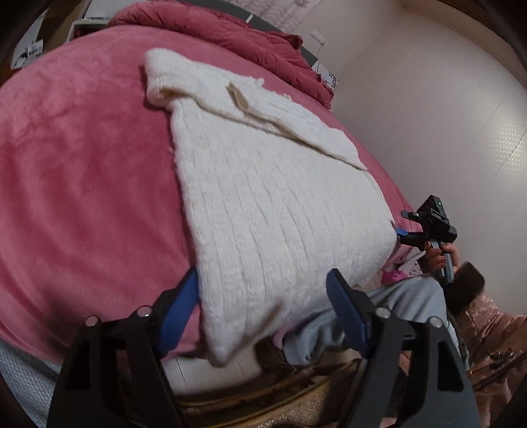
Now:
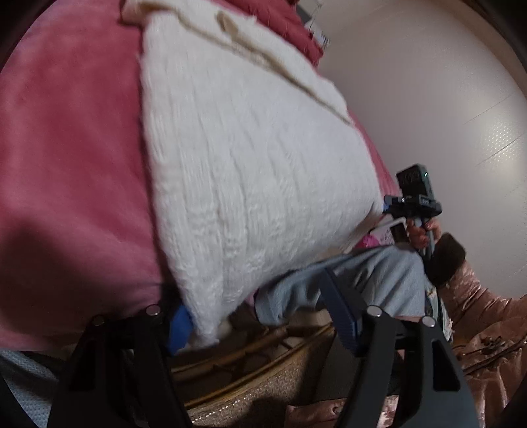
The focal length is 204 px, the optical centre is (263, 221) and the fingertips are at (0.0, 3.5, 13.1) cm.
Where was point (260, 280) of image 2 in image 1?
[278, 322]
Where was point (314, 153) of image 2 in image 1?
[322, 216]
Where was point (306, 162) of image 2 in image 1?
[313, 226]
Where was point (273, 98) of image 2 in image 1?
[284, 169]
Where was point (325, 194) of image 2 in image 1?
[333, 249]
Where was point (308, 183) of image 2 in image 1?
[315, 243]
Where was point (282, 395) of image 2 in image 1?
[303, 423]
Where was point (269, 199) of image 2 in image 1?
[281, 261]
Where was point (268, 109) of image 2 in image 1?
[279, 182]
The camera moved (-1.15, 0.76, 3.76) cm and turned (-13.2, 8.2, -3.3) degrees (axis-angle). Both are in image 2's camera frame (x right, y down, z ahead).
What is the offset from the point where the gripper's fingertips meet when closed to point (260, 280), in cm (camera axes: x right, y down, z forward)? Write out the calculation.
Match in image 1: (278, 322)
Lens distortion: too large to triangulate
Depth by eye ≈ 12.8 cm
Right of the camera = (x − centre x) × depth / focal length = (260 − 263) × 12.8 / 204 = -0.2 cm
Down from the camera = (y − centre y) × depth / focal length = (280 − 221) × 12.8 / 204 = 3.7 cm
Offset = (right, down, depth) − fingertips = (-0.2, 3.7, 12.8) − (0.0, 3.5, 13.1) = (-0.2, 0.2, -0.3) cm
Between the fingers? yes
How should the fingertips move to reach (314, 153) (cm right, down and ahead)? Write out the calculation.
Match in image 1: (322, 216)
Lens distortion: small
With the camera's turn undone = (322, 216) rotated by (13.2, -8.2, 3.3) degrees = (294, 171)
Shift in x = 294 − 314 = -20 px
Pixels from centre = 294 − 263 = 31 px
Depth = (focal length × move right − pixels from centre × move ahead) / shift = (204 × (-1.15) − 31 × 3.76) / (-20) = (-234.6 − 116.56) / (-20) = -351.16 / (-20) = 17.6 cm
Right of the camera ≈ 4.7 cm
Down from the camera ≈ -6.2 cm
Offset = (right, down, depth) − fingertips = (4.7, -6.2, 17.6) − (0.0, 3.5, 13.1) = (4.7, -9.7, 4.5) cm
Between the fingers? no
